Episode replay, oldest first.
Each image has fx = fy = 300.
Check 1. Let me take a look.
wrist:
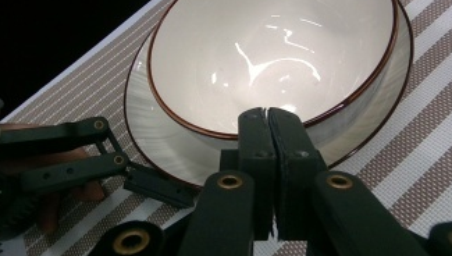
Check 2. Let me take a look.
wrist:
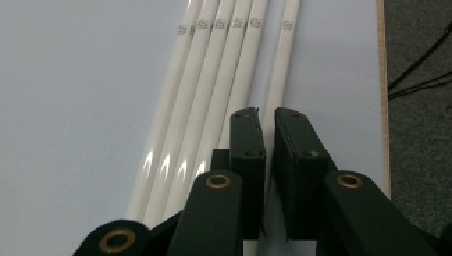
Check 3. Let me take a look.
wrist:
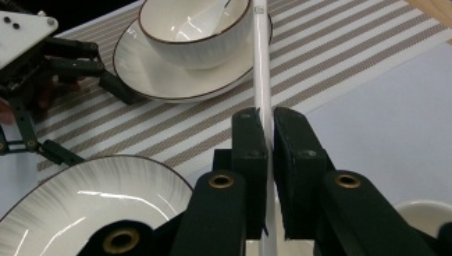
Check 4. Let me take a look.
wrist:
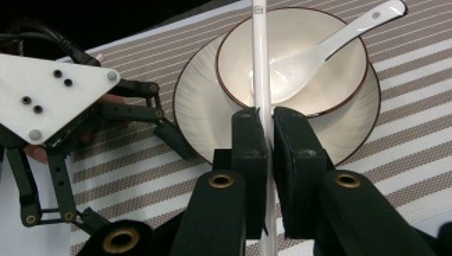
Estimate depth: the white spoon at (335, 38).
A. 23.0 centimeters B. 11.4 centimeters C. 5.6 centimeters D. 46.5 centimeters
A
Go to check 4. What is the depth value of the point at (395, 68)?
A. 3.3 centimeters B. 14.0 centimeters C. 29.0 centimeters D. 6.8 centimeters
C
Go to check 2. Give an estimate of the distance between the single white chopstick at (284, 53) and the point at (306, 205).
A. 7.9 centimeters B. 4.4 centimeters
A
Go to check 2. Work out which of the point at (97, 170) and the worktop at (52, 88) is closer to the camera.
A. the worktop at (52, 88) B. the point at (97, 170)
B
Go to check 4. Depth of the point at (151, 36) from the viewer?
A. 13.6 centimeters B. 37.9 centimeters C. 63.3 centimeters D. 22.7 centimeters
B
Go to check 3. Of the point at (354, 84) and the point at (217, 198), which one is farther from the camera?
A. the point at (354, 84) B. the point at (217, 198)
A
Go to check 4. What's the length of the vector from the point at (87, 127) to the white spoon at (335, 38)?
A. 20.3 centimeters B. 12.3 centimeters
A
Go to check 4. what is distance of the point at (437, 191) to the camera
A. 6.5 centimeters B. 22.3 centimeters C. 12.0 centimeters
B
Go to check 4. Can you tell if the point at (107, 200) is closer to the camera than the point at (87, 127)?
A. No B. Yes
A
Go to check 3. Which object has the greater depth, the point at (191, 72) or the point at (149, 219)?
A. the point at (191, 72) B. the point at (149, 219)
A
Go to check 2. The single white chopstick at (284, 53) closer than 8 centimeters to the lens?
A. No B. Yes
A
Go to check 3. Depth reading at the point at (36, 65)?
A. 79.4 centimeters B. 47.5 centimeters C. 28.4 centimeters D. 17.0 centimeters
C
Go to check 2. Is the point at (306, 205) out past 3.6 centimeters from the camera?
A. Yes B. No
A
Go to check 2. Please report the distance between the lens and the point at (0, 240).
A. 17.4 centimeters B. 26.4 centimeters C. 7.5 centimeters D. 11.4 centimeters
D
